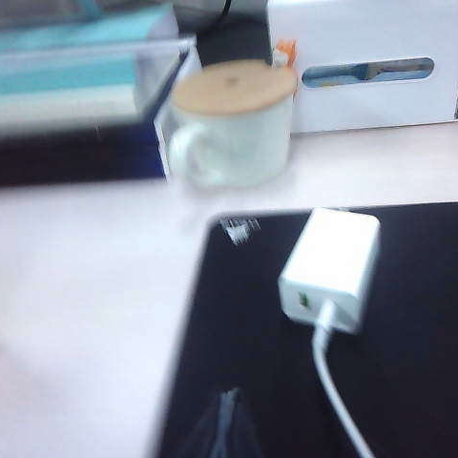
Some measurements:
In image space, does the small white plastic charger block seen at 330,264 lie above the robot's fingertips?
Yes.
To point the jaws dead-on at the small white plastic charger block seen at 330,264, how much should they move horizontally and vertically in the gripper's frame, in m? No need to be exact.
Right by 0.04 m and down by 0.06 m.
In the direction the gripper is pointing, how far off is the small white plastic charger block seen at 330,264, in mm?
135 mm.
